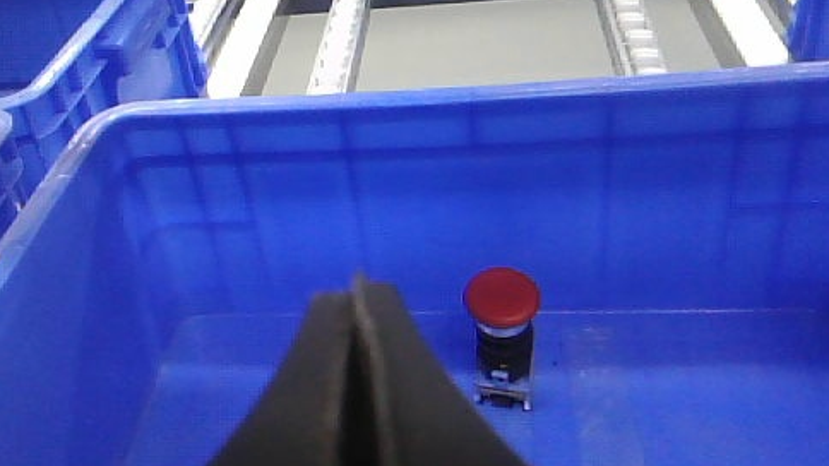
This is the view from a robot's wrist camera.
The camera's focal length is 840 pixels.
- How close are the fingertips to the red button at 500,295, distance-wise? [mm]
- around 336 mm
